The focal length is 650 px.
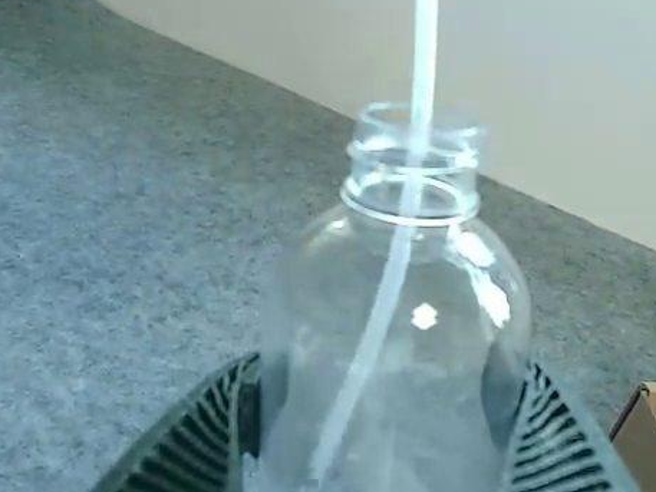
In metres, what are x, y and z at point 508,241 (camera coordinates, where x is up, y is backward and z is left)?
(0.003, -0.417, -0.119)

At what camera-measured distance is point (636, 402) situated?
10.16 inches

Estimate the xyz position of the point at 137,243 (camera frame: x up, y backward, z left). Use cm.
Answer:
(0.2, -36.0, 10.3)

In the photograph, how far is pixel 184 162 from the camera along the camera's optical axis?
1.453 feet

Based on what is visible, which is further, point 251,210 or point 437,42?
point 437,42

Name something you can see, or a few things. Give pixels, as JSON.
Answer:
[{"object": "bottle", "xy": [394, 367]}, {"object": "dip tube", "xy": [399, 180]}]

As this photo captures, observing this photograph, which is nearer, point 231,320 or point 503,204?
point 231,320

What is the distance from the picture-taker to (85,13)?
0.66 metres

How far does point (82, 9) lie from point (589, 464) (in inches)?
27.81

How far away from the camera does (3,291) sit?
1.030 feet

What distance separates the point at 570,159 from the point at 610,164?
1.10 inches

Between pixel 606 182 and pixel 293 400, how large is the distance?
1.318 feet

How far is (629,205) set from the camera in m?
0.44

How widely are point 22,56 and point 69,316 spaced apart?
0.33 metres

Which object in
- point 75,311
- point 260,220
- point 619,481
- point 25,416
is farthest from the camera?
point 260,220

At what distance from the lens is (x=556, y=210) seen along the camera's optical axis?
0.47 meters

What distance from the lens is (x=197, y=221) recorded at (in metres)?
0.39

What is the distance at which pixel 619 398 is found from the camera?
0.31 m
